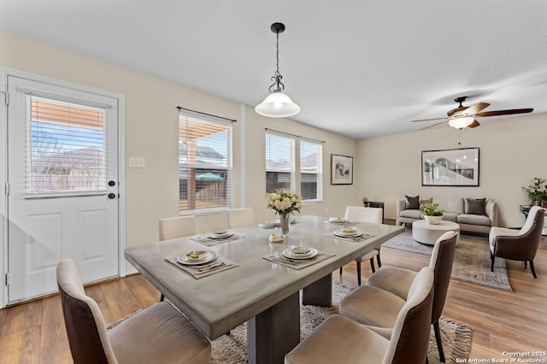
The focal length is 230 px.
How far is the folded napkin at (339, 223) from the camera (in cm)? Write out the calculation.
Edge pixels: (325, 224), (358, 222)
True size: about 34.2 cm
Size in the image = sqrt((358 - 325)^2 + (224 - 222)^2) = 33 px
Depth = focal length * true size / size in the image = 230 * 34.2 / 33 = 238.4 cm
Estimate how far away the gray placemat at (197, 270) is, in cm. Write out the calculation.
Edge pixels: (168, 263), (237, 264)
True size: about 36.1 cm
Size in the image = sqrt((237 - 168)^2 + (264 - 263)^2) = 69 px
Depth = focal length * true size / size in the image = 230 * 36.1 / 69 = 120.3 cm
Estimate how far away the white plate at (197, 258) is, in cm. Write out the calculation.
Edge pixels: (176, 259), (217, 256)
True size: about 23.2 cm
Size in the image = sqrt((217 - 176)^2 + (259 - 256)^2) = 41 px
Depth = focal length * true size / size in the image = 230 * 23.2 / 41 = 130.1 cm
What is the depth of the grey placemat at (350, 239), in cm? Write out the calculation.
Edge pixels: (325, 235), (375, 236)
True size: about 38.6 cm
Size in the image = sqrt((375 - 325)^2 + (236 - 235)^2) = 50 px
Depth = focal length * true size / size in the image = 230 * 38.6 / 50 = 177.6 cm
